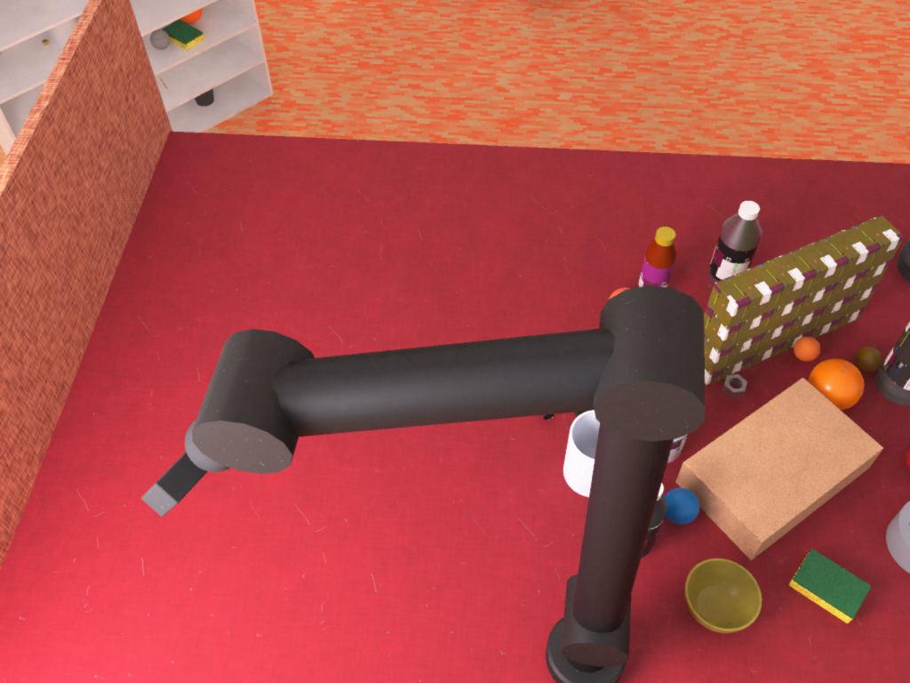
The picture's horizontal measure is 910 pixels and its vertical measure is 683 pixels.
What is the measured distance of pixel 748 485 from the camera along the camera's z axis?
1.288 meters

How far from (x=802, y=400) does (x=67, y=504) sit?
108.7 cm

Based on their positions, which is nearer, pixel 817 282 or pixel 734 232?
pixel 817 282

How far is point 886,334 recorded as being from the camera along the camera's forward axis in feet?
4.974

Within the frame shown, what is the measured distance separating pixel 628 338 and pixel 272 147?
1.298 m

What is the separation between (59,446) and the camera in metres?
1.405

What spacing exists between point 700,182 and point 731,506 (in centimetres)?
70.1

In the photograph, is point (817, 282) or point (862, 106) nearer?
point (817, 282)

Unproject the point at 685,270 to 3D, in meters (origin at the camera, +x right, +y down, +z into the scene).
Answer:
(0.399, -0.122, 1.602)

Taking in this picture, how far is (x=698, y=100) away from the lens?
117.98 inches

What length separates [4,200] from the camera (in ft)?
4.094

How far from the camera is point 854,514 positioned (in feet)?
4.353

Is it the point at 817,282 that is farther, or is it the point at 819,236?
the point at 819,236

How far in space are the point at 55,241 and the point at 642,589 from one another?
99.5 cm

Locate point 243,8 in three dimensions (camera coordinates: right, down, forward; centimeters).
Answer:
(-64.6, -101.5, 282.5)

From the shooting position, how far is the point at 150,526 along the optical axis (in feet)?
4.352

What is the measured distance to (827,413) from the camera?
1.357 meters
